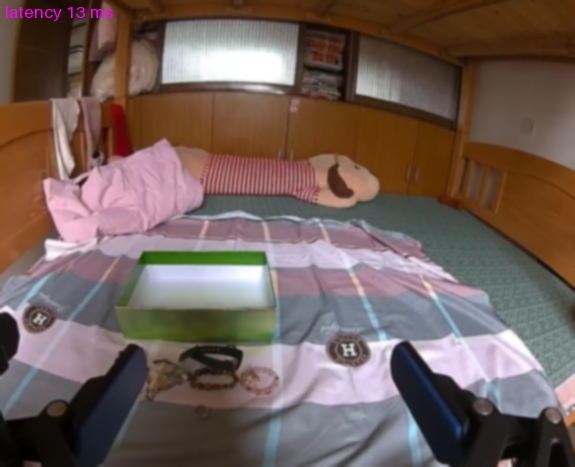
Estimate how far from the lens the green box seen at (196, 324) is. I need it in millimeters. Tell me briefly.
Looks like 451 millimeters.

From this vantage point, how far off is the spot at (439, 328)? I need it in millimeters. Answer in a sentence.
Its depth is about 544 millimeters.

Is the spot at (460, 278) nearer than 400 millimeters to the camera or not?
no

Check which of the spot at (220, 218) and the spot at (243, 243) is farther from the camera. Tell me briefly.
Looks like the spot at (220, 218).

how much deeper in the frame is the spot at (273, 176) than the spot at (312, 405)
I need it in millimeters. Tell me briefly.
936 millimeters, approximately.

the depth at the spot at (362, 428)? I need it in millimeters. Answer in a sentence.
It's about 332 millimeters away.

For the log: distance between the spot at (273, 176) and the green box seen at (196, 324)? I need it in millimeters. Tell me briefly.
About 948 millimeters.

